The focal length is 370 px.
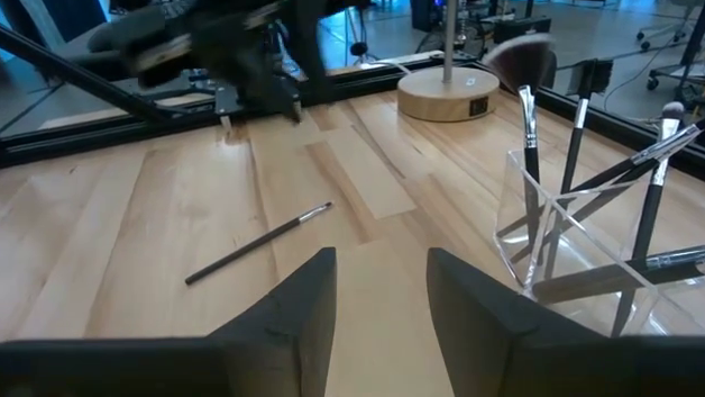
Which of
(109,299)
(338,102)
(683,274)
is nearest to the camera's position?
(683,274)

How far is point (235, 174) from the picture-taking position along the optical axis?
412 mm

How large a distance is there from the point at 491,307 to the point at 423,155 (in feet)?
1.162

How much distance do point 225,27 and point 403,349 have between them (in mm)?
227

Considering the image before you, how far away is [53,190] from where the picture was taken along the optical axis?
419mm

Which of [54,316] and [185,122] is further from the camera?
[185,122]

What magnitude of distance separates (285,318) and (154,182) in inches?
16.24

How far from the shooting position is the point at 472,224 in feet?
1.014

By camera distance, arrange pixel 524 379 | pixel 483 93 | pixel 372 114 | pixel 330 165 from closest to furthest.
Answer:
pixel 524 379 → pixel 330 165 → pixel 483 93 → pixel 372 114

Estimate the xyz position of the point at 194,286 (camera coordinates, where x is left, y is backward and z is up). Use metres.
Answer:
(0.120, -0.276, -0.067)

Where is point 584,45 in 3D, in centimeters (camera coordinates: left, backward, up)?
(-215.4, -337.4, 141.8)

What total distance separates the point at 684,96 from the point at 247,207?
2.910 metres

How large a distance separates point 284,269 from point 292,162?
173mm

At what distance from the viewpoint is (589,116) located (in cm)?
42.7

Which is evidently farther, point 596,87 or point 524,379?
point 596,87

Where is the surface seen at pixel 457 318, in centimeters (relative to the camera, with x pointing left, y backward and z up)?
(-2.4, -8.3, -2.8)

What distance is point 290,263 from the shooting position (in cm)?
28.8

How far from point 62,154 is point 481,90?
0.572m

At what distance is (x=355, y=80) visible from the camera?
0.615 m

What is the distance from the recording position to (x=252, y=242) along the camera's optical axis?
1.020ft

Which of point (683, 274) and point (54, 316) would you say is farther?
point (54, 316)

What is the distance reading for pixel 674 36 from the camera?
10.423 ft

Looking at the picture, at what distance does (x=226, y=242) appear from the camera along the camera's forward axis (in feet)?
1.037
